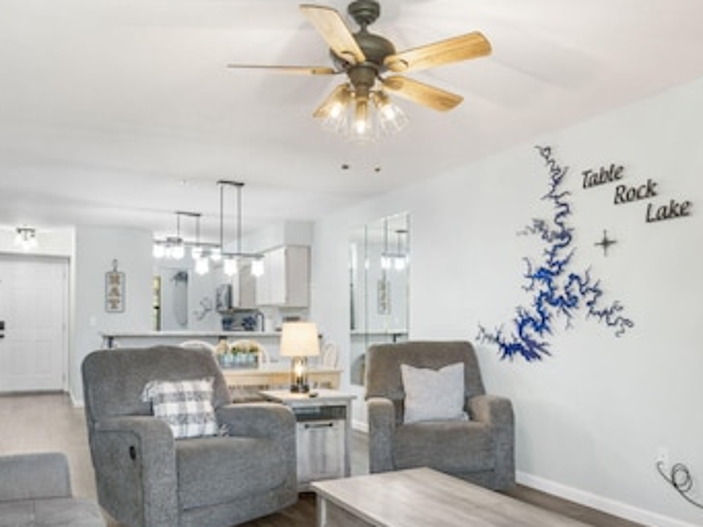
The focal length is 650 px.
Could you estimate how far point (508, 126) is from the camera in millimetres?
4167

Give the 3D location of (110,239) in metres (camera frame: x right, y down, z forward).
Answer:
(-3.11, -0.28, 8.46)

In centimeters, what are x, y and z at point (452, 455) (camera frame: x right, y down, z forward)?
(62, 119, 387)

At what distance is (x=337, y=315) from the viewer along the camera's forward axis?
23.7 feet

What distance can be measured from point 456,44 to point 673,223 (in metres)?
1.85

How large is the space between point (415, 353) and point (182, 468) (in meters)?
1.94

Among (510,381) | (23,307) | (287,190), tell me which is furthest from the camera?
(23,307)

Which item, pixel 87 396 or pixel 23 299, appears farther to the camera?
pixel 23 299

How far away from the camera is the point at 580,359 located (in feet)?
13.1

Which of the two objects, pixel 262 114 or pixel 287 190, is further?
pixel 287 190

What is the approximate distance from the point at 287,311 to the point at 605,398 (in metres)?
5.13

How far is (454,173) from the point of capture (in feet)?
17.4

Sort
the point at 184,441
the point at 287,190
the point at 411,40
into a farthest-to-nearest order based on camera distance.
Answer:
the point at 287,190 > the point at 184,441 > the point at 411,40

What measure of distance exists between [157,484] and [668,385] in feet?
8.99

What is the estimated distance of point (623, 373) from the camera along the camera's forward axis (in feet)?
12.2

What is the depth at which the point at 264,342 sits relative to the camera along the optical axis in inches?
299

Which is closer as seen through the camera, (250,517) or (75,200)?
(250,517)

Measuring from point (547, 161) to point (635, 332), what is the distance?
4.29 feet

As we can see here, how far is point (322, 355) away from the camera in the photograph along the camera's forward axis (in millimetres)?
6144

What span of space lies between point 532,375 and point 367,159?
201cm

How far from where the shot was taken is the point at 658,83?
3435 mm

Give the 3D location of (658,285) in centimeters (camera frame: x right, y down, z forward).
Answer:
(170, 13, 354)

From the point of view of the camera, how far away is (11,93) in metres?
3.61
